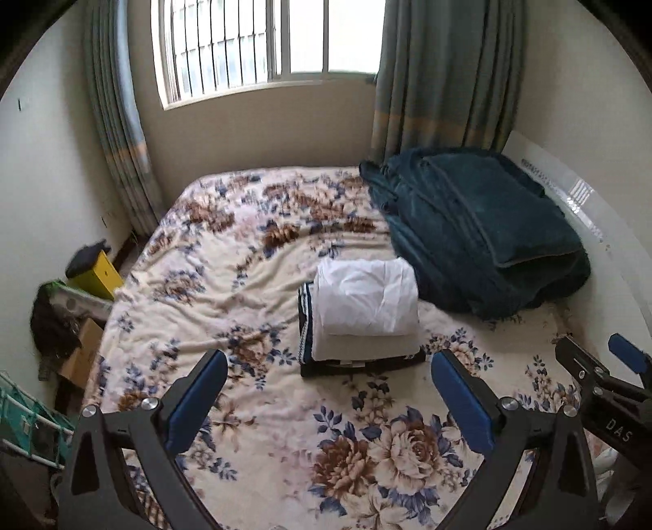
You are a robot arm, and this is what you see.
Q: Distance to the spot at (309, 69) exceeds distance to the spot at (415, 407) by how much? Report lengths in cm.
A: around 61.2 cm
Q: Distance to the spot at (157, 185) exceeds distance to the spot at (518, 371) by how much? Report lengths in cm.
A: around 86.5 cm
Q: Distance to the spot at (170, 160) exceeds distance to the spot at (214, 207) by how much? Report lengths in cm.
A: around 32.9 cm
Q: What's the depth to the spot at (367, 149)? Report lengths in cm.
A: around 142.0 cm
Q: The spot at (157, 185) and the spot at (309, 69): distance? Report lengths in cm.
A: around 131.5 cm
